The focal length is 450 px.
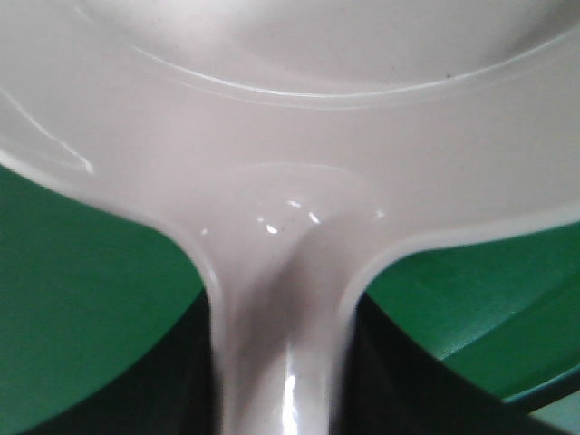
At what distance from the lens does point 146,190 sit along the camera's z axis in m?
0.120

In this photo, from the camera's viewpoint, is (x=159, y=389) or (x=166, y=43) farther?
(x=166, y=43)

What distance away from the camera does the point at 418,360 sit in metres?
0.076

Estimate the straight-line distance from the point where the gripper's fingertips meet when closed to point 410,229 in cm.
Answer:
4.2

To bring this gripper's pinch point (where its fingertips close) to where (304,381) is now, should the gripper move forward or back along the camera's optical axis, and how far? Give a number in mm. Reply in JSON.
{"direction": "back", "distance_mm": 44}

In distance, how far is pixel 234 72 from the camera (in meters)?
0.116

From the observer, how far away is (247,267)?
0.357ft

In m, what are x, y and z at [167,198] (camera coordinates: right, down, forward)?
(-0.029, 0.000, 0.120)

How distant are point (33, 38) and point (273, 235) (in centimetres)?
7.4

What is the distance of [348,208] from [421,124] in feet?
0.092

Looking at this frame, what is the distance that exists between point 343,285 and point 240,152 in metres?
0.043

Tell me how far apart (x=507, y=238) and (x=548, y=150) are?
0.053 metres

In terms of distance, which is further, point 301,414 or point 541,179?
point 541,179

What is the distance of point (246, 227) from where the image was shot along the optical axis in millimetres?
112

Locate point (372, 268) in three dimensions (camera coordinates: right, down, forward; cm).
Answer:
(2.8, 2.1, 13.1)

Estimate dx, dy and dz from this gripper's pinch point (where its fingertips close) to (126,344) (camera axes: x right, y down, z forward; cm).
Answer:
(-9.1, 5.9, 15.4)

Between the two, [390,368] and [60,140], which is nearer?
[390,368]

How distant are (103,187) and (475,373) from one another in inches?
7.19

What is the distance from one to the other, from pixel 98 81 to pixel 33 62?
15 millimetres

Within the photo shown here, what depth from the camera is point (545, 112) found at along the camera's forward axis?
0.105m

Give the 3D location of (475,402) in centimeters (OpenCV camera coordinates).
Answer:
(2.7, 2.8, 6.1)

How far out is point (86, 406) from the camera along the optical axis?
0.064 metres

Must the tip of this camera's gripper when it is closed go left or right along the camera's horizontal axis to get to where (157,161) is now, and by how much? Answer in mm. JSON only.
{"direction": "left", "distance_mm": 31}

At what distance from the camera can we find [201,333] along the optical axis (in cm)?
8.7

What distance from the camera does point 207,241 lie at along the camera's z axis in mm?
125
